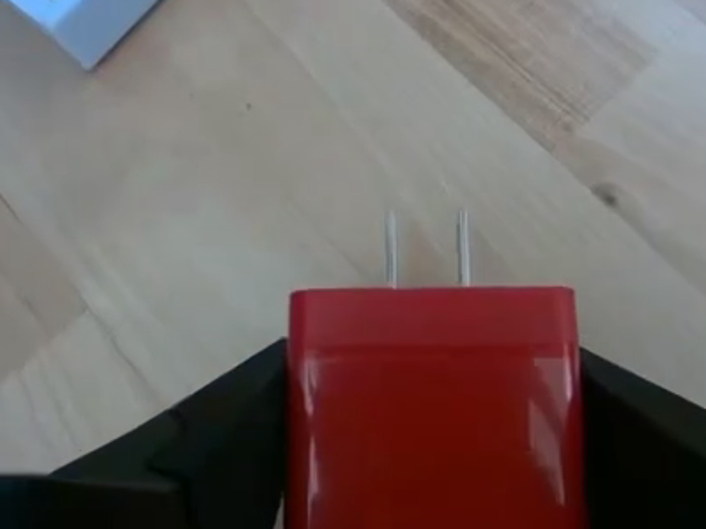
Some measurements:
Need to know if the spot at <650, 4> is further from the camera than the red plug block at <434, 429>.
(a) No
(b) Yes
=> b
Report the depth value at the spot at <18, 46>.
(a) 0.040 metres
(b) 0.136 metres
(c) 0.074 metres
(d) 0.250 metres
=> b
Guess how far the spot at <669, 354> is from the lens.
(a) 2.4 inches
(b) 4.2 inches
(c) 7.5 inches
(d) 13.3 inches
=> b
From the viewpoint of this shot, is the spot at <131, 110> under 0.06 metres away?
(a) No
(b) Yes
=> a
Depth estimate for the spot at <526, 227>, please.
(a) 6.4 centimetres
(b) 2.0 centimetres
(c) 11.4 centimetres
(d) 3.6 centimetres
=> c
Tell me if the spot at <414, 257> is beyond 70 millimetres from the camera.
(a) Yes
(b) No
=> a
